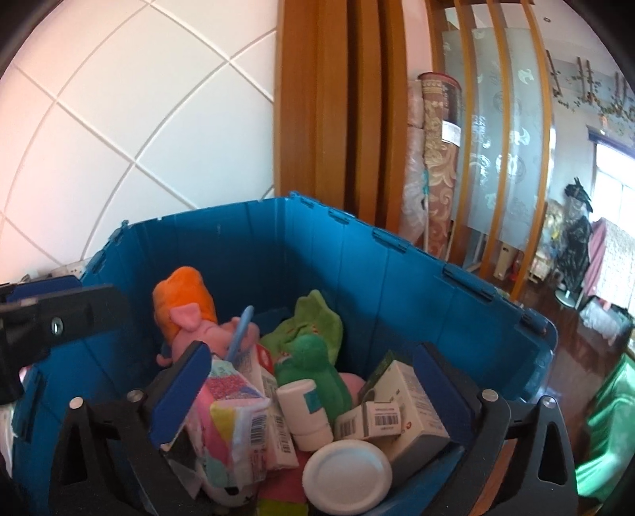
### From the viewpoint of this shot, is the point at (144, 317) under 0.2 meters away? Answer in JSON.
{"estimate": false}

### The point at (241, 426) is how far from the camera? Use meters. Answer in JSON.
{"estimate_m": 0.126}

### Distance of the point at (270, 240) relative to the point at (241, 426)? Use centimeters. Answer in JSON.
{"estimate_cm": 46.7}

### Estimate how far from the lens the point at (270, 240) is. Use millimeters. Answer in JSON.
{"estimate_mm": 559}

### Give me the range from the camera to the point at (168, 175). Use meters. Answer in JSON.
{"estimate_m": 0.581}

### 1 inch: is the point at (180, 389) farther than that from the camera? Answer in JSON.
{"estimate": true}

